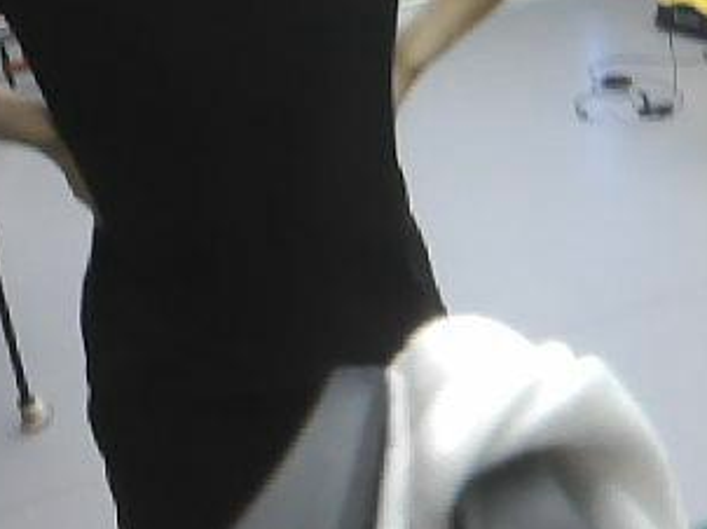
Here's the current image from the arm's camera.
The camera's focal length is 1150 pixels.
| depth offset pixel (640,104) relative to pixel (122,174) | 10.4 ft |
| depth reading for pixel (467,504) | 0.3 ft |
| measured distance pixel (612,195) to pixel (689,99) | 3.1 ft |
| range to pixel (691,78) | 14.7 ft |
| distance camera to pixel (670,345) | 9.0 ft |
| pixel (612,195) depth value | 11.7 ft |
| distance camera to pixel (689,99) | 14.0 ft |
